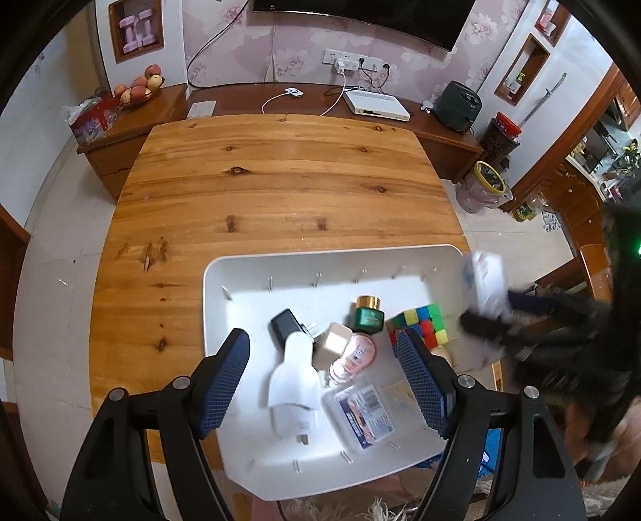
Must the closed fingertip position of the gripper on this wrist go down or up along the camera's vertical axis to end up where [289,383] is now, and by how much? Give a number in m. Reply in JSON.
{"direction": "down", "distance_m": 0.078}

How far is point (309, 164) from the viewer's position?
0.408m

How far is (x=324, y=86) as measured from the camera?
1085 mm

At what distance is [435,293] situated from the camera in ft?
1.090

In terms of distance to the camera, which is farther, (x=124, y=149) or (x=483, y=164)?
(x=483, y=164)

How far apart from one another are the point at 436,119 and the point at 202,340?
5.196 ft

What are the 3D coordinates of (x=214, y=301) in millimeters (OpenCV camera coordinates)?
(-109, 34, 232)

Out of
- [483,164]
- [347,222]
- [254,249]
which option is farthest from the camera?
[483,164]

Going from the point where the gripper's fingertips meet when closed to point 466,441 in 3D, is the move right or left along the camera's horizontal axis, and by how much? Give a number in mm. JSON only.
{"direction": "right", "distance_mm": 41}

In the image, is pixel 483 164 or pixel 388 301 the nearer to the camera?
pixel 388 301

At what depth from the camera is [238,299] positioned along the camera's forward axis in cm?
29.0

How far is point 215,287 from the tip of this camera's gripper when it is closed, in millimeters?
156

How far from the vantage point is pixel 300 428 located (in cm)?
22.0

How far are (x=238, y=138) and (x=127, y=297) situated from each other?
0.345m

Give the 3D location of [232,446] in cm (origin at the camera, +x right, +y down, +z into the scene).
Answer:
(-8.8, 17.7, 18.6)

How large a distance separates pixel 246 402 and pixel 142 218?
31.2 centimetres

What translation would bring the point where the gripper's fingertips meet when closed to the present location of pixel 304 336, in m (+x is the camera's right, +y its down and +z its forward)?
(-0.017, 0.037, 0.119)

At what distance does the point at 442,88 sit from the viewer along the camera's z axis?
3.645ft

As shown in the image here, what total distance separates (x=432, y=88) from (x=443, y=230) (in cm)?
136.5

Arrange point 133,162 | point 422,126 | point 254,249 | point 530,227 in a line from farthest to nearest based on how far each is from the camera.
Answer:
1. point 530,227
2. point 422,126
3. point 133,162
4. point 254,249

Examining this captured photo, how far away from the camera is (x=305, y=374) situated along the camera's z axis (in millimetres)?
229

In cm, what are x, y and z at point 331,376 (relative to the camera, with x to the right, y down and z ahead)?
(1.2, 12.7, 27.0)

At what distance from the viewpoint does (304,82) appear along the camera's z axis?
106.8 cm

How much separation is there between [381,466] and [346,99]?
1.337 meters

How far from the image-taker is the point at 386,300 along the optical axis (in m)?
0.326

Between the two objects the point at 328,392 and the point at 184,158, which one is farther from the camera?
the point at 184,158

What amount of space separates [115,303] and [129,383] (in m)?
0.112
